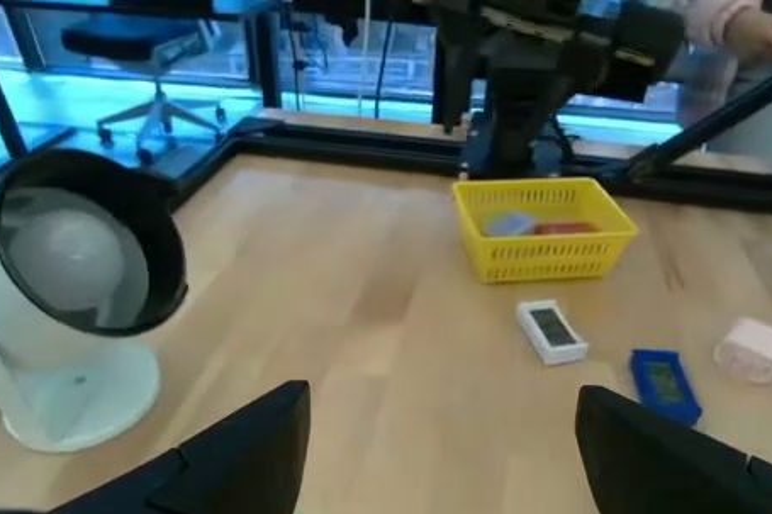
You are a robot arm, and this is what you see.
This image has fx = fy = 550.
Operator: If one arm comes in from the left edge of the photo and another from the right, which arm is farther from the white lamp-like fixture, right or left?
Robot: Right
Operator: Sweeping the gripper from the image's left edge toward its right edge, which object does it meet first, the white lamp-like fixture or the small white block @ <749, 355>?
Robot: The white lamp-like fixture
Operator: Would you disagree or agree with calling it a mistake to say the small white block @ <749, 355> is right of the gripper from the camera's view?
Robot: Disagree
